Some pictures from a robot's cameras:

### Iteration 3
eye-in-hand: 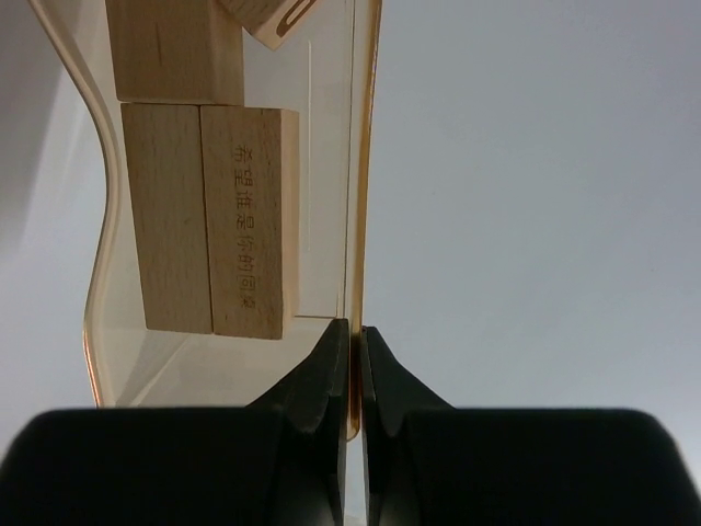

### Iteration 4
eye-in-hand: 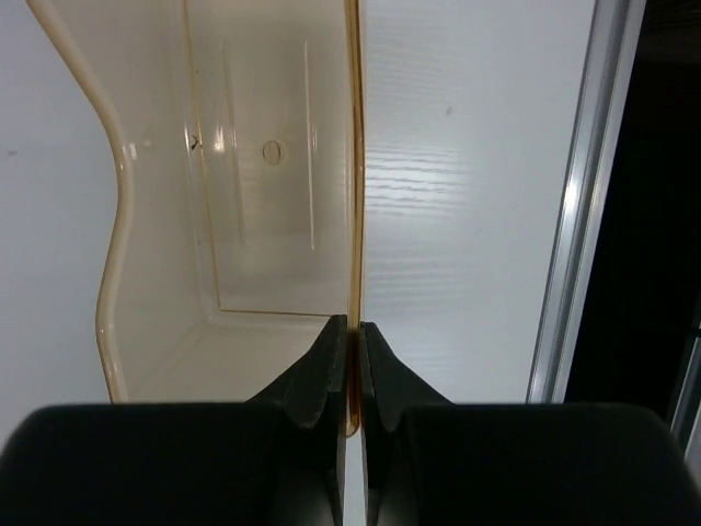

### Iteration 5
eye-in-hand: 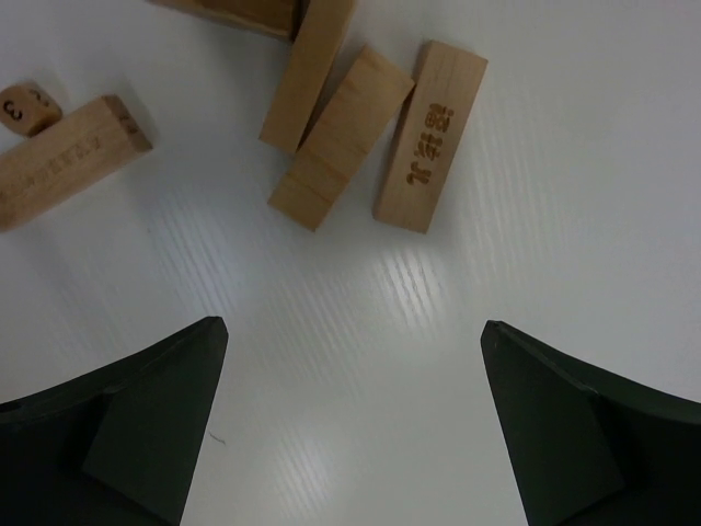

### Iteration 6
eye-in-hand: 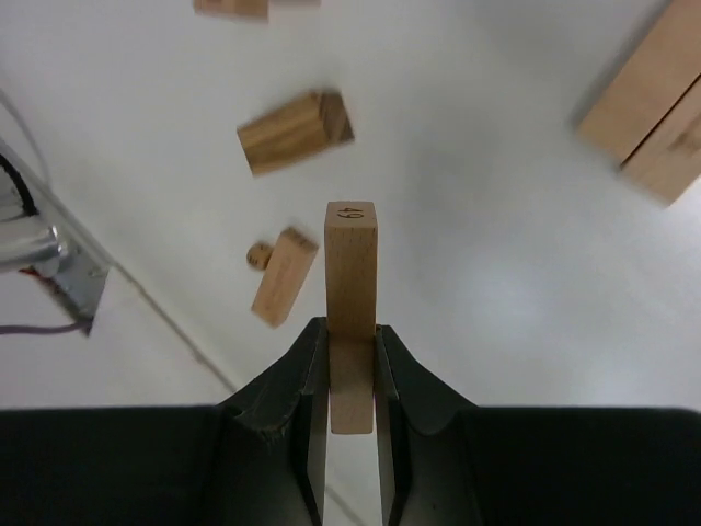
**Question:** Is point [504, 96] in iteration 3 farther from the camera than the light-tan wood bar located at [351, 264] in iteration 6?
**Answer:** Yes.

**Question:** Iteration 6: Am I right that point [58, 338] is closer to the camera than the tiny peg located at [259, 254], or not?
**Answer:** No.

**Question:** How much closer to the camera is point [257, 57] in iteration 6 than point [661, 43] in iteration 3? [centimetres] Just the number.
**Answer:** 17.9

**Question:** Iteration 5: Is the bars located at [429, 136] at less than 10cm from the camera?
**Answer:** No.

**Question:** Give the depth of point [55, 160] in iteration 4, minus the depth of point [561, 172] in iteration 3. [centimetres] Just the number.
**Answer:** -25.7

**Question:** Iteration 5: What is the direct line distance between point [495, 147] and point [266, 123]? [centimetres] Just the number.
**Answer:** 10.2

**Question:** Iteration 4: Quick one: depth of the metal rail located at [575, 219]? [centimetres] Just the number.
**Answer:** 24.8

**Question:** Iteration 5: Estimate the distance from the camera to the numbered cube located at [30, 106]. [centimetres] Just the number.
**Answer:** 16.6

